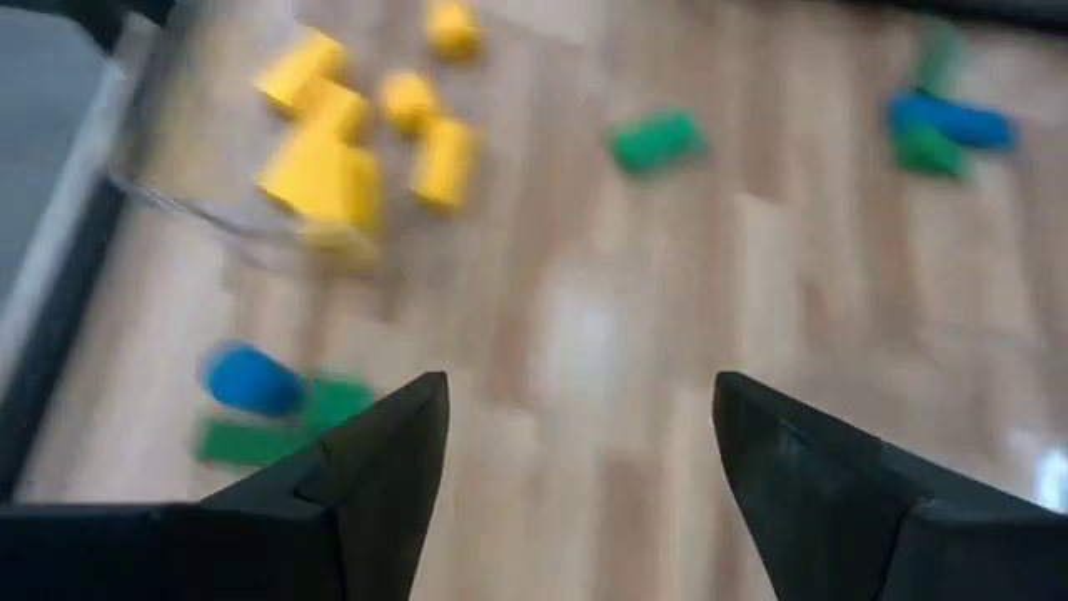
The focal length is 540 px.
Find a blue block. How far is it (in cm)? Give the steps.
Position in the image: (251, 383)
Endpoints: (205, 364), (300, 395)
Span in the image = sqrt((300 - 205)^2 + (395 - 364)^2) = 100 px
Physical span: about 5.1 cm
Distance = focal length * physical span / span in the image = 540 * 5.1 / 100 = 27.5 cm
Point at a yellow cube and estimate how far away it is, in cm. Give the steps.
Position in the image: (409, 99)
Endpoints: (385, 79), (428, 122)
Span in the image = sqrt((428 - 385)^2 + (122 - 79)^2) = 61 px
Physical span: about 4.2 cm
Distance = focal length * physical span / span in the image = 540 * 4.2 / 61 = 37.2 cm
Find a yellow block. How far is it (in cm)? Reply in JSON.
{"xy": [312, 60], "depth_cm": 36.6}
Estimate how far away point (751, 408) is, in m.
0.090
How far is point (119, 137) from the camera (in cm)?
34.4
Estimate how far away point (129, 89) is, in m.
0.351
